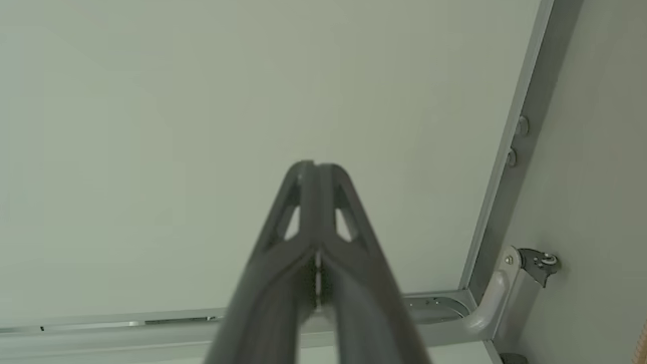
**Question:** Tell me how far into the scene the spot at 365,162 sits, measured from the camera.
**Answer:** 0.832 meters.

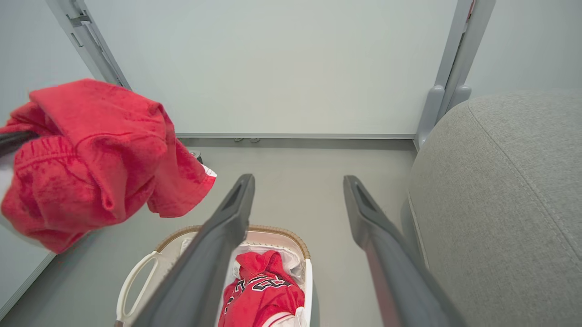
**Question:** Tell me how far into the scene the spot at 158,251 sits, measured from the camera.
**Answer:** 0.413 meters.

